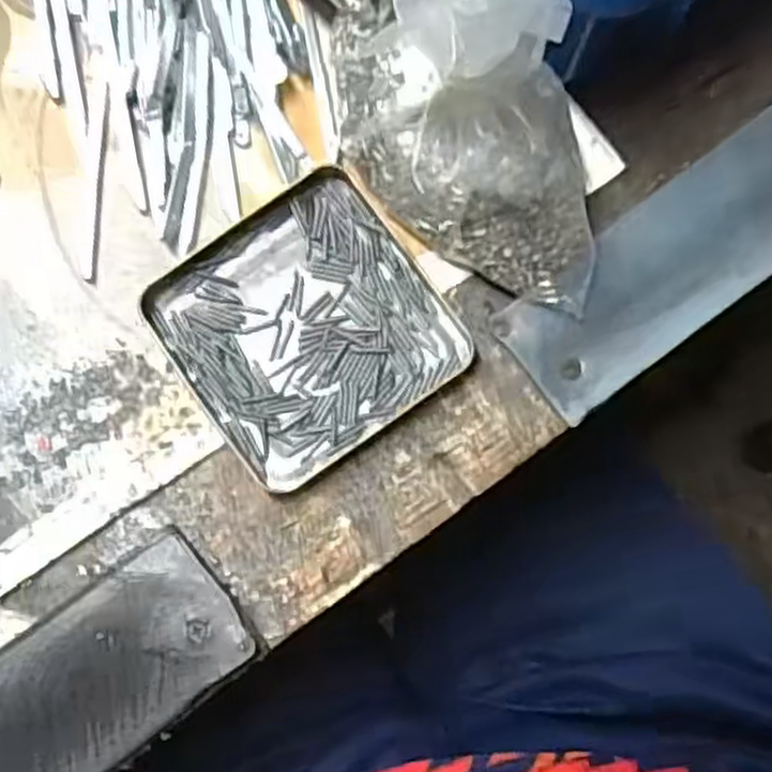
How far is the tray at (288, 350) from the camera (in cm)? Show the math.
Opposite edges: (202, 407), (411, 257)
Physical size ≈ 9.9 cm
Size in the image = sqrt((411 - 202)^2 + (407 - 257)^2) = 257 px
Focal length ≈ 830 px
Distance from the camera = focal length * physical size / size in the image = 830 * 9.9 / 257 = 32.0 cm
